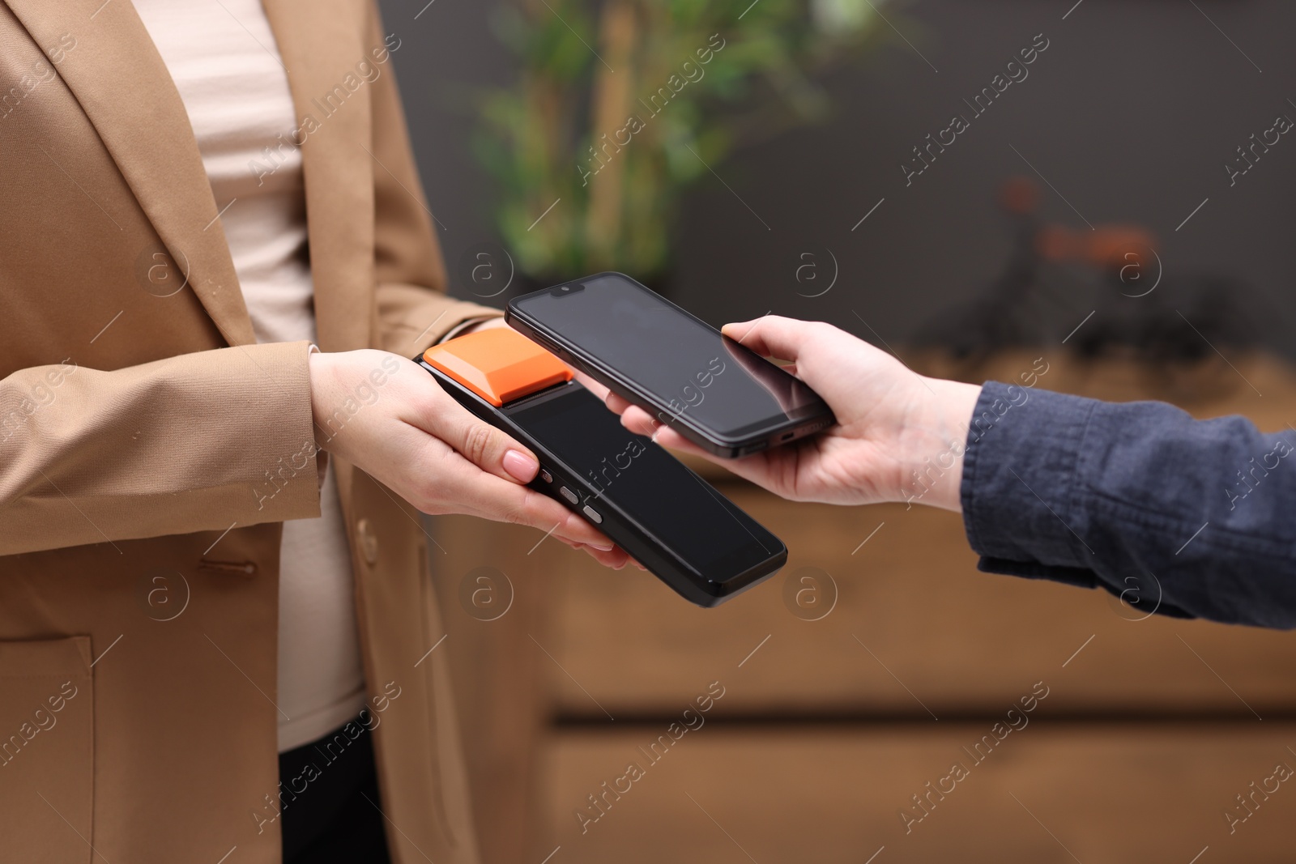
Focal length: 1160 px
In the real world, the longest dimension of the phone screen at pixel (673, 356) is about 15.0 cm.
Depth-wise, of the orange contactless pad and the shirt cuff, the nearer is the shirt cuff.
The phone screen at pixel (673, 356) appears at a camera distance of 57.5 cm.
